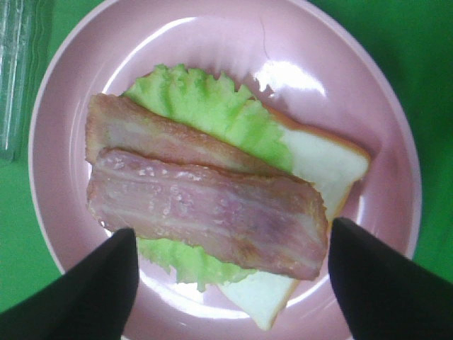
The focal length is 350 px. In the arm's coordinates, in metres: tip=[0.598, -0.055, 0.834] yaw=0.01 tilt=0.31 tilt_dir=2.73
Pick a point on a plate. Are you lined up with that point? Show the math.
Plate: pixel (284, 49)
Spot straight below the gripper: (264, 218)
Gap right in the picture ~ 0.001 m
Gap up in the picture ~ 0.076 m
Picture right, in the arm's axes = (cos(yaw), sin(yaw)) = (cos(0.01), sin(0.01)) = (1.000, 0.010)
Picture up, in the arm's axes = (-sin(yaw), cos(yaw)) = (-0.010, 1.000)
Move = gap right * picture right + gap up * picture up = 0.001 * (1.000, 0.010) + 0.076 * (-0.010, 1.000) = (0.000, 0.076) m
New position = tip + move = (0.598, -0.055) + (0.000, 0.076) = (0.598, 0.021) m
Length of the move = sqrt(0.000**2 + 0.076**2) = 0.076 m
Lined up (within 0.02 m)? 0.076 >= 0.02, so no
